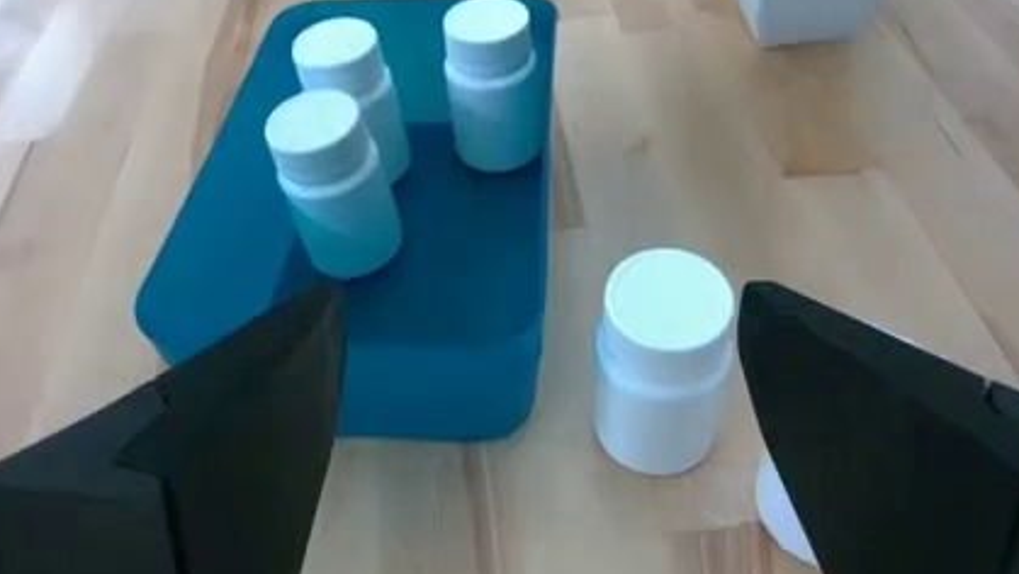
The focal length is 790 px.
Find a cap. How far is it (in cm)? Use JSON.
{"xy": [485, 20], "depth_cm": 32.7}
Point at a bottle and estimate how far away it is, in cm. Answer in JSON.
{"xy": [324, 149], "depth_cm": 28.1}
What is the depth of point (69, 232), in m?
0.363
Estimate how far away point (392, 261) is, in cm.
33.1
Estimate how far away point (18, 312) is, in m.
0.332
